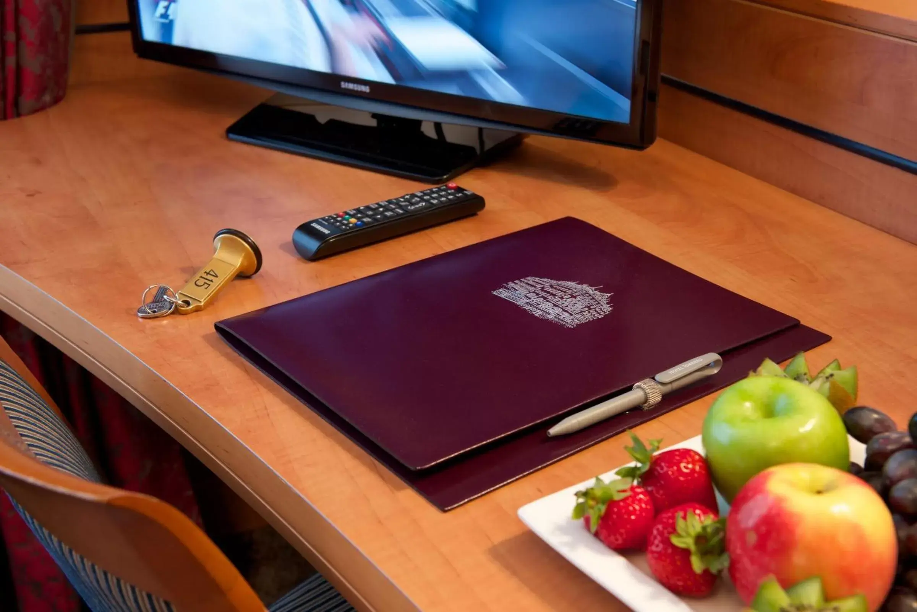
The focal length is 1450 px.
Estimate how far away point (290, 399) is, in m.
0.920
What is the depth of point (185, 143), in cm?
135.2
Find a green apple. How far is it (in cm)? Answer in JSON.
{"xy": [769, 429], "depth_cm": 75.9}
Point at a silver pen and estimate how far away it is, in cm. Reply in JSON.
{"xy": [643, 393], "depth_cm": 89.7}
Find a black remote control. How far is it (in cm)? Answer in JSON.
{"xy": [384, 221], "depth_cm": 112.8}
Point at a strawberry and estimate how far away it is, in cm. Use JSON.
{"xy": [669, 475], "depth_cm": 77.2}
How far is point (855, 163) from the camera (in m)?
1.164
